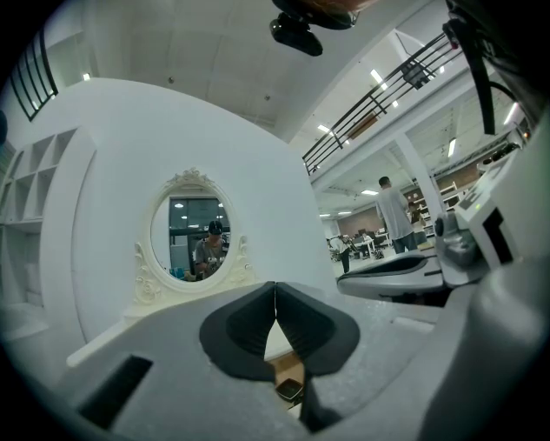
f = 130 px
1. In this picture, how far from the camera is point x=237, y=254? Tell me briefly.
Roughly 0.684 m.
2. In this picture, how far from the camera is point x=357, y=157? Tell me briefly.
Roughly 2.384 m.
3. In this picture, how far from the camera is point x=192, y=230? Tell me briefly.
Roughly 0.647 m.
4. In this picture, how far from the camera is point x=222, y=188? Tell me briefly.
Roughly 0.765 m.
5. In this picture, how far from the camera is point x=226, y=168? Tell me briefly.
Roughly 0.816 m.
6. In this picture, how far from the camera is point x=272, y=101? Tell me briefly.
Roughly 3.305 m.
